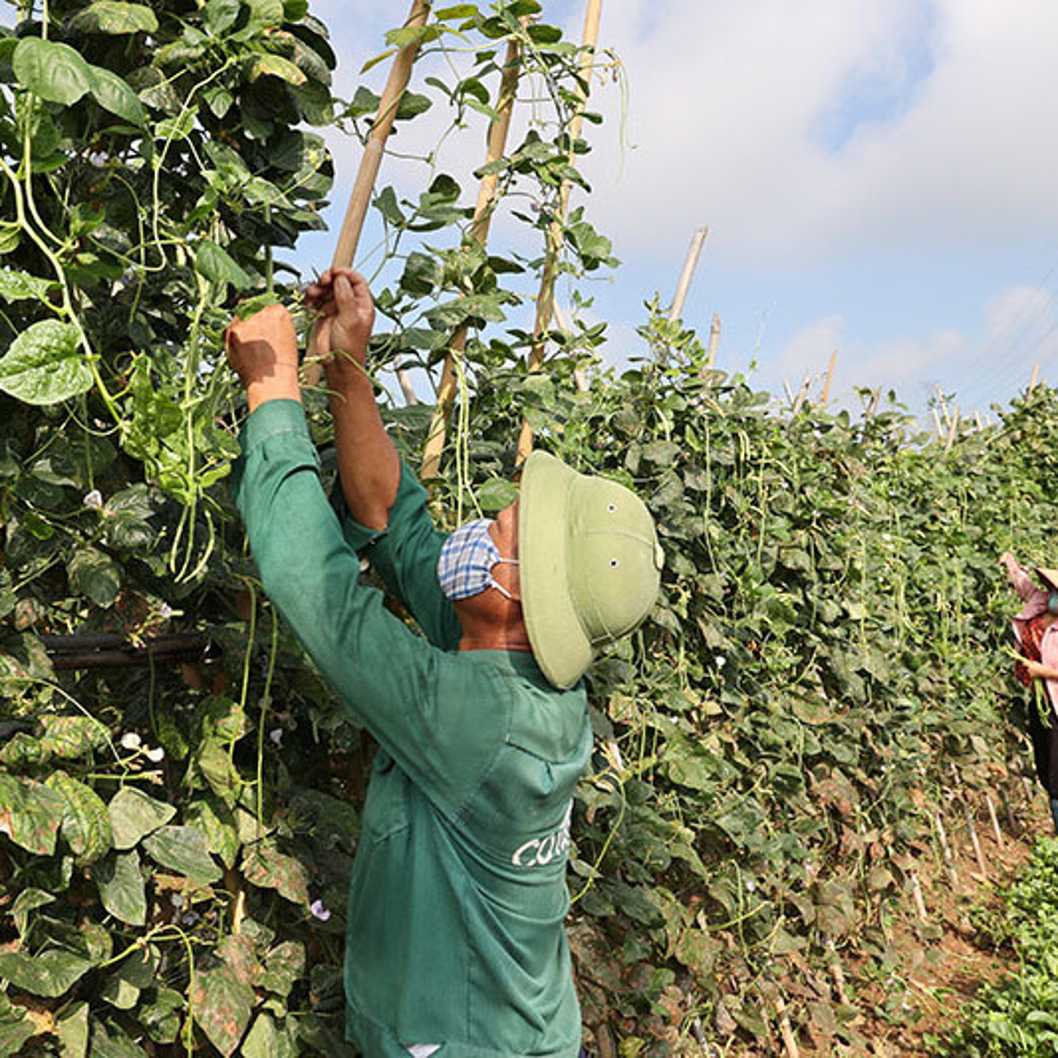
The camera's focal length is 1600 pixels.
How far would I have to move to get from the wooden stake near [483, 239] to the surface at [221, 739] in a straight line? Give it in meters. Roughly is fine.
approximately 0.9 meters
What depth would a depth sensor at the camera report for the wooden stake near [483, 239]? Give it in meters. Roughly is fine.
approximately 2.5 meters
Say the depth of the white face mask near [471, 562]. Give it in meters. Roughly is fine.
approximately 2.1 meters
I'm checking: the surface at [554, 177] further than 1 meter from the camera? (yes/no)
yes
